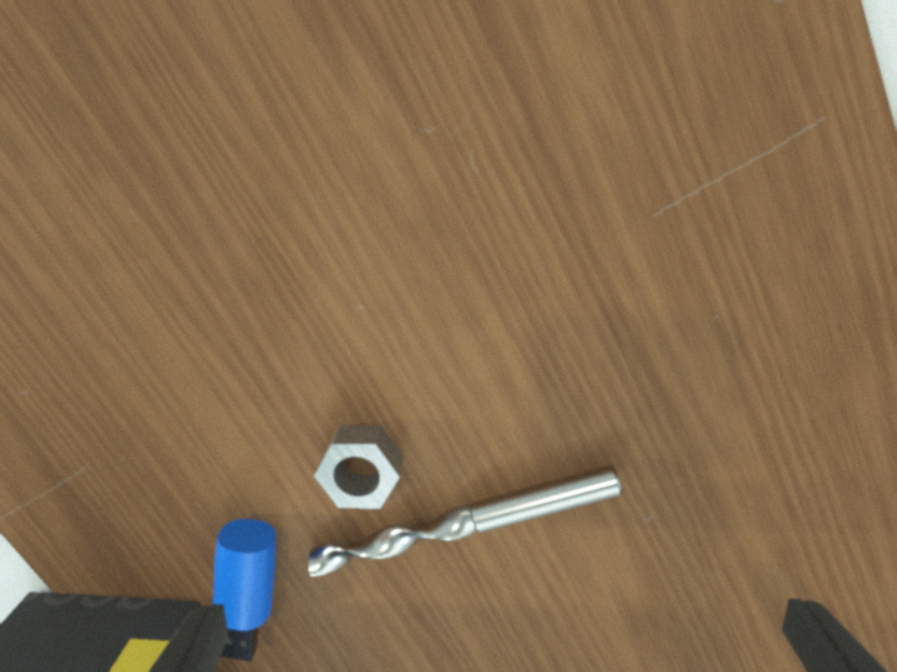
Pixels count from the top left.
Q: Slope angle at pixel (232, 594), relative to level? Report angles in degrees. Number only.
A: 3
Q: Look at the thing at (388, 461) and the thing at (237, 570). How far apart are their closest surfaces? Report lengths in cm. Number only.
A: 2
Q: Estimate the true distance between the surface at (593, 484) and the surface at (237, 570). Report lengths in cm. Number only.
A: 8
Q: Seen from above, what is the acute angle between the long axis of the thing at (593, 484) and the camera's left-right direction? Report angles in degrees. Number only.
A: 20
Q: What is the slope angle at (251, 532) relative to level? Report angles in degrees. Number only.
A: 90
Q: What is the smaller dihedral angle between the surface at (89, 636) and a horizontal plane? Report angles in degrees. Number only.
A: 90
